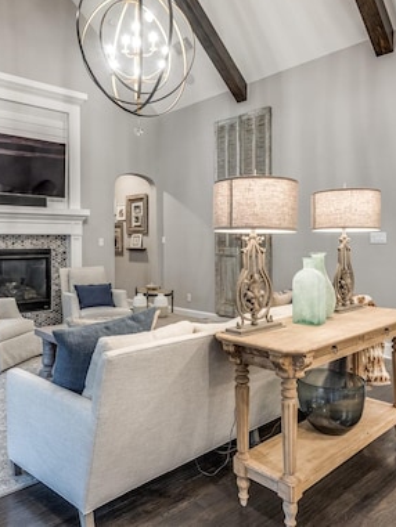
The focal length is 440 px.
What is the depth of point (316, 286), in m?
2.488
